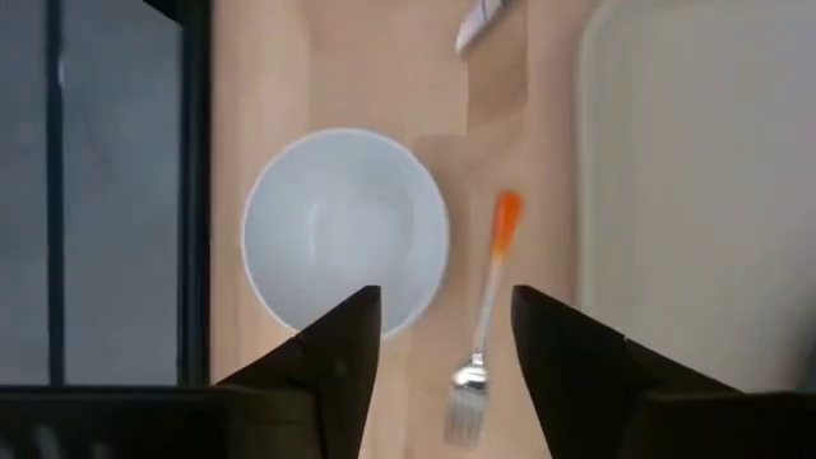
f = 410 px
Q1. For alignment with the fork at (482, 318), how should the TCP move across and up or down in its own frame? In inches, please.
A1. right 1.8, down 4.7

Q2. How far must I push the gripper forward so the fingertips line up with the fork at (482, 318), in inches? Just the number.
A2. 7.4

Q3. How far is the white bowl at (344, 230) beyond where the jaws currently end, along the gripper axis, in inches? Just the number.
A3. 9.3

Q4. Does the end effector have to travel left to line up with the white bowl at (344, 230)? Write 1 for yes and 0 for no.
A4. 1

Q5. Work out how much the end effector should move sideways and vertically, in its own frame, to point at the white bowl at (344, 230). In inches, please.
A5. left 2.7, down 2.4

